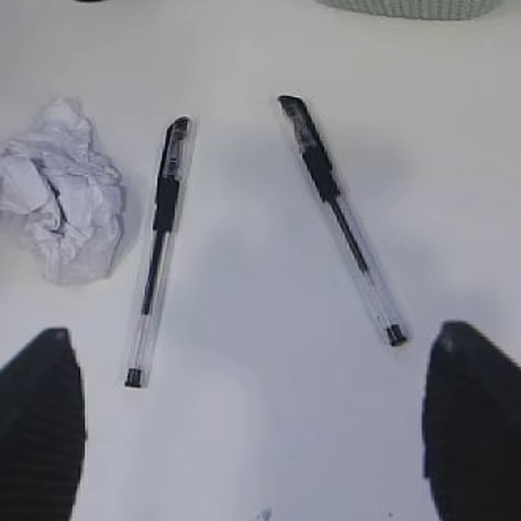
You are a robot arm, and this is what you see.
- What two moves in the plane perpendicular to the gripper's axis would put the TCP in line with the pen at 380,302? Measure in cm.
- The alignment correction needed for the pen at 380,302 in the gripper's own frame is 7.0 centimeters to the right and 13.9 centimeters down.
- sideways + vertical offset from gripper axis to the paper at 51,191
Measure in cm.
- To line the gripper up with the paper at 51,191 in its own frame, it should move 9.8 centimeters to the left and 9.6 centimeters down.
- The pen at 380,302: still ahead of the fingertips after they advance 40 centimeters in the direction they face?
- no
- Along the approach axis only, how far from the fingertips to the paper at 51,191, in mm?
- 269 millimeters.
